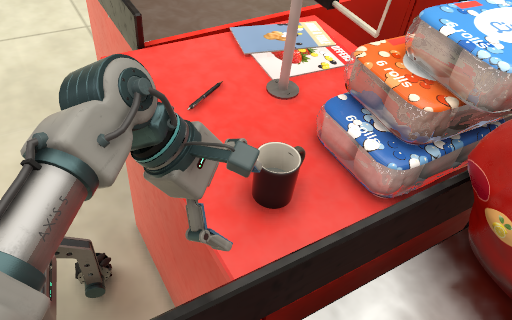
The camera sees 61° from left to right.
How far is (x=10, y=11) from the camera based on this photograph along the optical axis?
2.58m

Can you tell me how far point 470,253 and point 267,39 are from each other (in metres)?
0.75

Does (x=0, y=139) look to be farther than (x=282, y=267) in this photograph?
Yes

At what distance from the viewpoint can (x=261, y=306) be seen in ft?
2.06

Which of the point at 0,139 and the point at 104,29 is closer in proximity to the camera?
the point at 104,29

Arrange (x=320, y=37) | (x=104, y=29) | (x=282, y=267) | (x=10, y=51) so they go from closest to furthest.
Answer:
(x=282, y=267) < (x=320, y=37) < (x=104, y=29) < (x=10, y=51)

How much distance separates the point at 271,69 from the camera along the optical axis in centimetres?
109.2

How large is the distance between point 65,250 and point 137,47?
0.57 m

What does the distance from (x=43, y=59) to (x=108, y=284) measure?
1.42 meters

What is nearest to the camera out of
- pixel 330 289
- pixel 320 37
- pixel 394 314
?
pixel 394 314

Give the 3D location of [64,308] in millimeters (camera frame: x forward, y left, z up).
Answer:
(1321, 588, -456)

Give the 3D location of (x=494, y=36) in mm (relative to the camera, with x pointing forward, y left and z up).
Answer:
(731, -405, 210)

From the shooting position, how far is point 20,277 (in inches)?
10.88

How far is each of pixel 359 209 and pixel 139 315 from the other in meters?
0.86

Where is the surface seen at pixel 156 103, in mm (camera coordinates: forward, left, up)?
(399, 92, 52)

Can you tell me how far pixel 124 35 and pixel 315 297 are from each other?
0.87 meters

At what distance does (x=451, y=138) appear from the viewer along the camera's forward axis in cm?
81.9

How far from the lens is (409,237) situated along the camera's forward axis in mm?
784

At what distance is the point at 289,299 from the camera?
669 millimetres

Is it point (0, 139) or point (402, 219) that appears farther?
point (0, 139)

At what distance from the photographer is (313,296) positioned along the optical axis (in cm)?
79.3

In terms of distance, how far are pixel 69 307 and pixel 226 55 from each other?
903mm

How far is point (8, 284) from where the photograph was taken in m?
0.27
